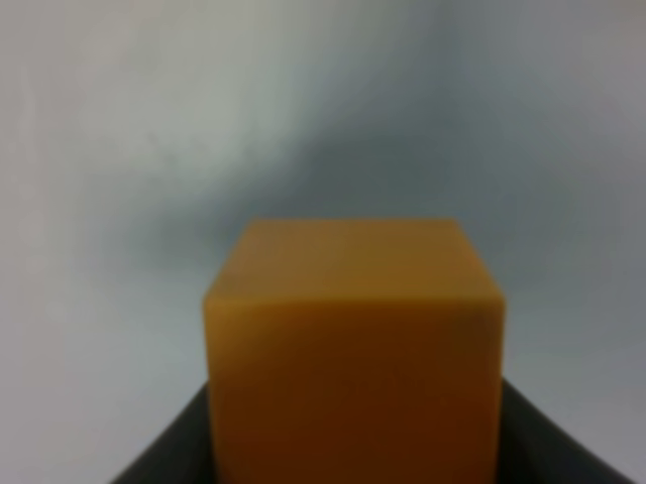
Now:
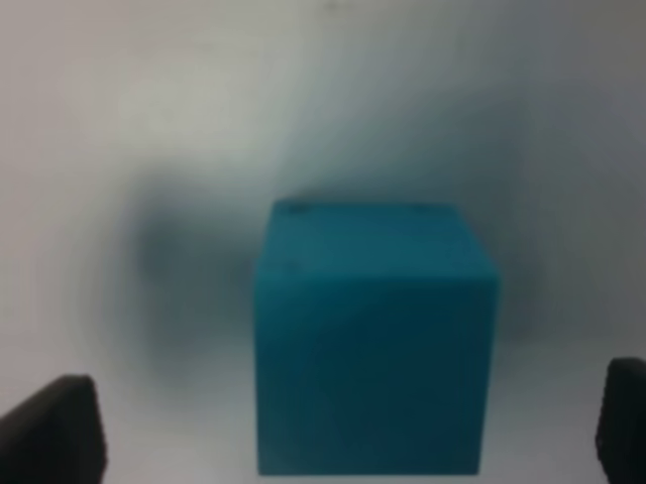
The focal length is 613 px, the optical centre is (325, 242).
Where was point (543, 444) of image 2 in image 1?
out of view
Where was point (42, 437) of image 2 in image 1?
on the gripper
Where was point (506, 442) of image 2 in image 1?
out of view
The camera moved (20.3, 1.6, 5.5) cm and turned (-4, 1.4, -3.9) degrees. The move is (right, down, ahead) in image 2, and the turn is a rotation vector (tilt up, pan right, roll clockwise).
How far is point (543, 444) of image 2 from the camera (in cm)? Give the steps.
In image 1: out of view, so can't triangulate
Depth ~ 14.2 cm
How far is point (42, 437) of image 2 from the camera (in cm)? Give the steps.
In image 1: it moves with the camera, so can't triangulate
Depth ~ 9.7 cm
